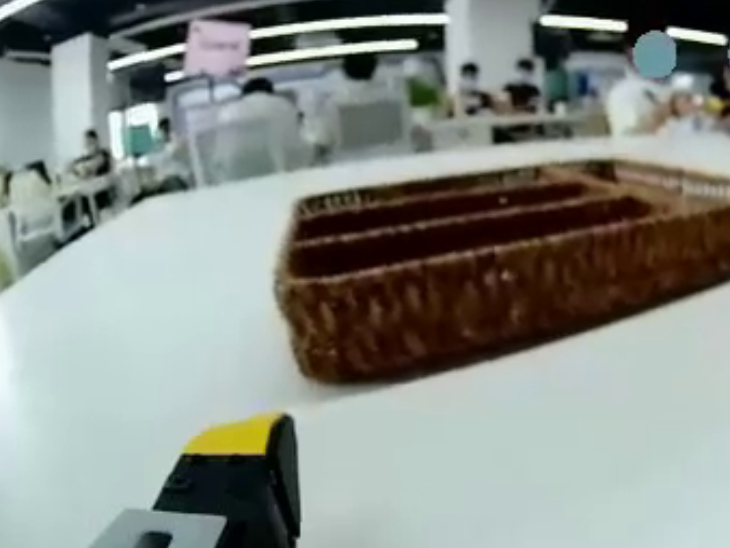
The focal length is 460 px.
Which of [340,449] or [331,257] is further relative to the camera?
[331,257]

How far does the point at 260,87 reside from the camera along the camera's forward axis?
2133 millimetres

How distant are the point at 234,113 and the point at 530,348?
2.07 metres

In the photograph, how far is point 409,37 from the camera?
4.55 m

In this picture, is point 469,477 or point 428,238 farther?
point 428,238

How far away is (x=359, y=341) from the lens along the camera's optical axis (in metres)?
0.21

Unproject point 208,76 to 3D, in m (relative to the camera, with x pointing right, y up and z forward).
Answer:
(-1.057, 1.130, 2.542)

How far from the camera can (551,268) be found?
0.707 feet

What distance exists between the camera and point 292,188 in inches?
32.99

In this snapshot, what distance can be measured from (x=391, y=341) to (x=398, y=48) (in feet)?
16.49

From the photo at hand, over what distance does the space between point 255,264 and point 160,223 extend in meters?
0.39

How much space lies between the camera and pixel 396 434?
0.590ft

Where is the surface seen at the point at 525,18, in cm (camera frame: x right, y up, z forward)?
(129.6, 228.4, 342.4)

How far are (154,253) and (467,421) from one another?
0.47m

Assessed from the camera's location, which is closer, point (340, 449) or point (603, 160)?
point (340, 449)

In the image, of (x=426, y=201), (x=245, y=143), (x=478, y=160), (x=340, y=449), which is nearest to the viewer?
(x=340, y=449)

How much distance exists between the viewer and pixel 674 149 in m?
0.81

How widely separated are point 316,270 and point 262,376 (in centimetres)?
7.9

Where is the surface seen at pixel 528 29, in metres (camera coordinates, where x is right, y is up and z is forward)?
(1.326, 2.185, 3.452)

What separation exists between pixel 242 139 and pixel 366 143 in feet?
2.29

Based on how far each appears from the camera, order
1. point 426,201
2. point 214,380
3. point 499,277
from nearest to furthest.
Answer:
point 499,277
point 214,380
point 426,201

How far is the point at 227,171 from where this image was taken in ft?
6.68

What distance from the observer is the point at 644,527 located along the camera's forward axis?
0.10 m
